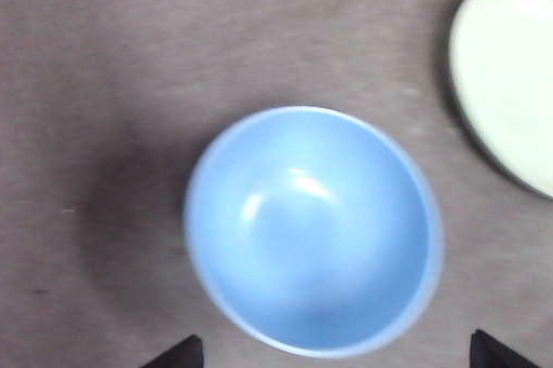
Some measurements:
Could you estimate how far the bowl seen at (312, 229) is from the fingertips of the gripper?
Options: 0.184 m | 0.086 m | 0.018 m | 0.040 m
0.184 m

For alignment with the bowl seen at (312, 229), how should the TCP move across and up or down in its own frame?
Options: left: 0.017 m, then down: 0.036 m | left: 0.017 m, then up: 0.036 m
left: 0.017 m, then down: 0.036 m

